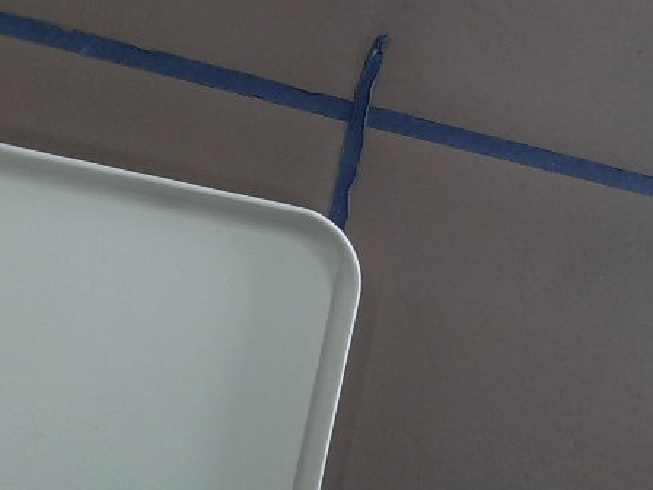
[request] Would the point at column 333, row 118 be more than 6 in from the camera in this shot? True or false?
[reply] True.
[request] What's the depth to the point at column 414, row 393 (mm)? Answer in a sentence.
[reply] Along the camera's viewing axis, the point at column 414, row 393 is 326 mm out.
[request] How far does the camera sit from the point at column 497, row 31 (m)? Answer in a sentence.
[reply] Seen from the camera, the point at column 497, row 31 lies at a depth of 0.328 m.
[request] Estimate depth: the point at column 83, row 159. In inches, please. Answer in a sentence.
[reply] Along the camera's viewing axis, the point at column 83, row 159 is 11.9 in out.
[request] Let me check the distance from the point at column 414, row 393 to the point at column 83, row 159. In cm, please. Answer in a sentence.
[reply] The point at column 414, row 393 and the point at column 83, row 159 are 18.6 cm apart.
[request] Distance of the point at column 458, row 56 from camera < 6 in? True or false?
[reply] False.
